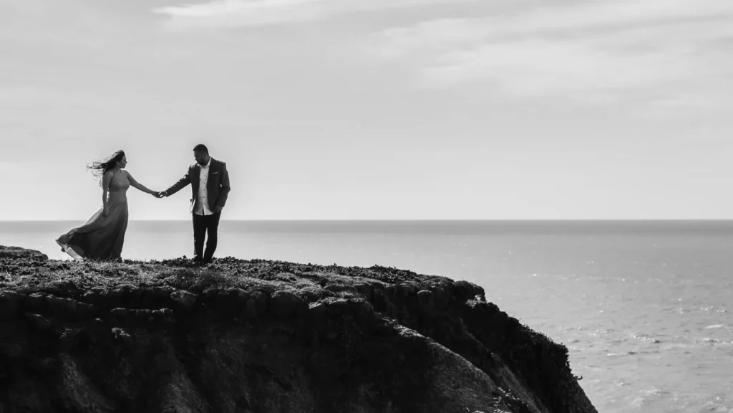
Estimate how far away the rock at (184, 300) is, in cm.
1357.8
